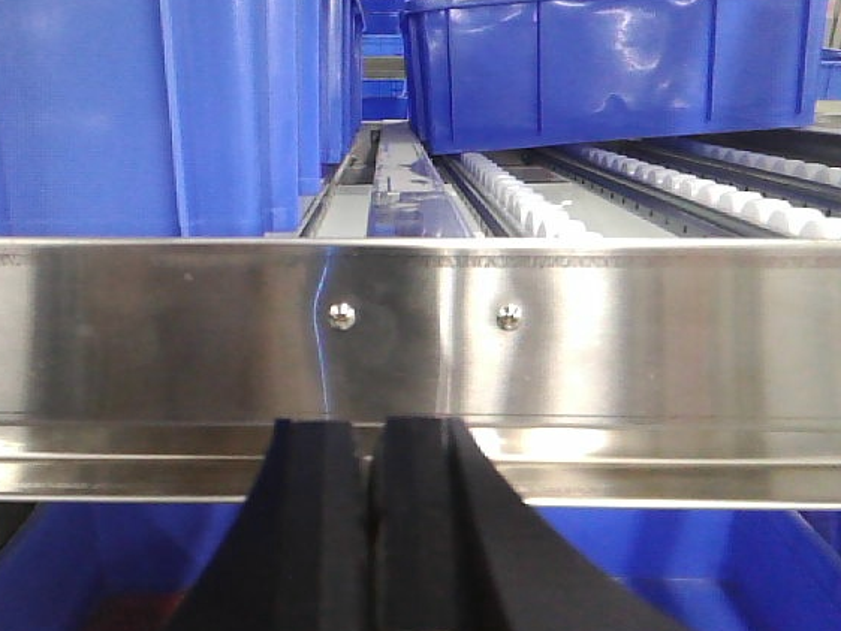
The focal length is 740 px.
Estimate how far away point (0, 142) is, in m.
0.270
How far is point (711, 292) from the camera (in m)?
0.251
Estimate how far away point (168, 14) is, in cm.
25.3
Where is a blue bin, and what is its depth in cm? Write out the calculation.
Pixel: (627, 59)
Opposite edges: (408, 76), (820, 44)
Size in pixels = √((820 - 408)² + (76 - 44)²) = 413 px
Actual size ≈ 44.5 cm
Depth = focal length · actual size / size in pixels = 740 · 44.5 / 413 = 79.7 cm
